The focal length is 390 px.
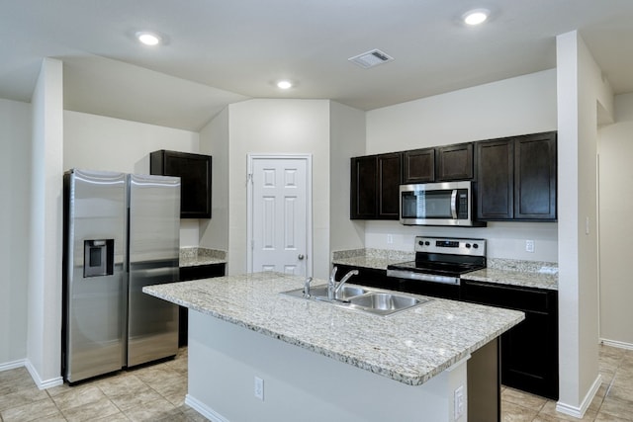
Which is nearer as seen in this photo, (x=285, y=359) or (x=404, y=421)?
(x=404, y=421)

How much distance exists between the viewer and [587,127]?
294 centimetres

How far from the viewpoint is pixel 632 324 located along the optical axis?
4027 millimetres

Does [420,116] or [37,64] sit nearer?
[37,64]

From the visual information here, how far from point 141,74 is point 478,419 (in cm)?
368

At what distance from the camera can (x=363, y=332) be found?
1684 millimetres

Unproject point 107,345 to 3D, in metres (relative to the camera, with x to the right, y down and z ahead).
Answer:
(-1.84, 1.18, 3.40)

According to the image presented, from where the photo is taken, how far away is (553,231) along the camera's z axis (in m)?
3.46

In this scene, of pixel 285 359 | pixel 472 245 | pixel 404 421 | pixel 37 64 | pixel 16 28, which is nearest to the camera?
pixel 404 421

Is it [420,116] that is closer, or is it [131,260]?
[131,260]

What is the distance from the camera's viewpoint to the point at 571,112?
2760mm

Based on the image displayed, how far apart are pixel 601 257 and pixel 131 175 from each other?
4.92 m

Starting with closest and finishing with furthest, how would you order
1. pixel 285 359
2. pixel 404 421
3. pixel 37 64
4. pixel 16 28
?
pixel 404 421
pixel 285 359
pixel 16 28
pixel 37 64

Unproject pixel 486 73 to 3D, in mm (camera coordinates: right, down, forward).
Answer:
(1574, -1276, 3590)

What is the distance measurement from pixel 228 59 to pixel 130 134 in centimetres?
196

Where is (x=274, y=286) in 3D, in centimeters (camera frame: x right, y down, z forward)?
(-30, 53, 274)

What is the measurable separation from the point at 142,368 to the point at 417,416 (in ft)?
9.63

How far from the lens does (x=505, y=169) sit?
11.2 ft

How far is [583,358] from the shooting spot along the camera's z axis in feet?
9.30

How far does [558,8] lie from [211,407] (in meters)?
3.46

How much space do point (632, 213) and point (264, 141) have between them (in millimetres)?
3960

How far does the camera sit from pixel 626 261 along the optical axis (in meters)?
4.04

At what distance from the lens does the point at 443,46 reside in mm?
3020
